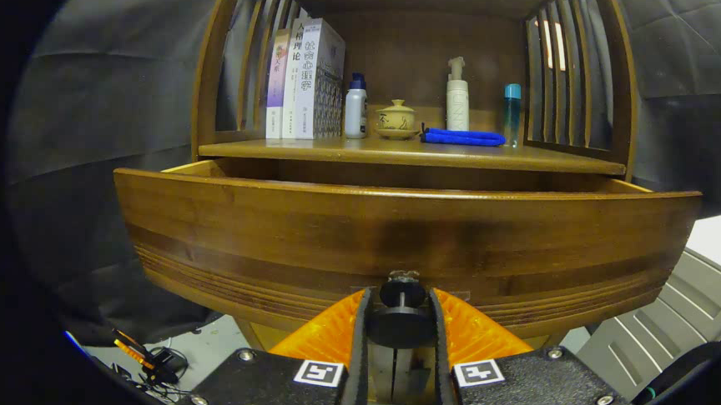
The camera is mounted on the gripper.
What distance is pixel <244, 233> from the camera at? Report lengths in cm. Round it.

17 cm

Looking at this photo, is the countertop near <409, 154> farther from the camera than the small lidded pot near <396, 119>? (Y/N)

N

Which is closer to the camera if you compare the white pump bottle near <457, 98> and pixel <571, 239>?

pixel <571, 239>

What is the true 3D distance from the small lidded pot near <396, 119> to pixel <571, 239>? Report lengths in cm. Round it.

39 cm

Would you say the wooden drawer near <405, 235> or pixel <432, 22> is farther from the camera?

pixel <432, 22>

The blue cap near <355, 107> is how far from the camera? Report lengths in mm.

467 mm

